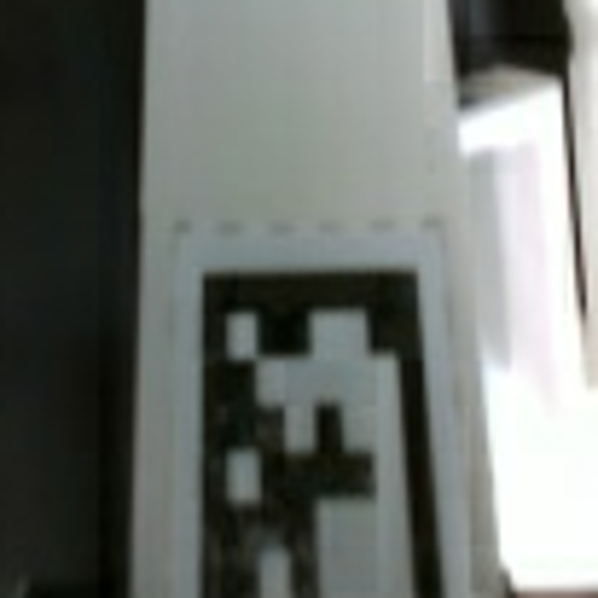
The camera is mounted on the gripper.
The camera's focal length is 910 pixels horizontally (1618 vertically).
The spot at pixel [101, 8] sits 16.9cm from the camera.
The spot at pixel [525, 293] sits 16.7cm from the camera.
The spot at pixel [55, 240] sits 17.3cm from the camera.
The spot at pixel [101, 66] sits 17.0cm from the camera.
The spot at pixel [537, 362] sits 16.4cm from the camera.
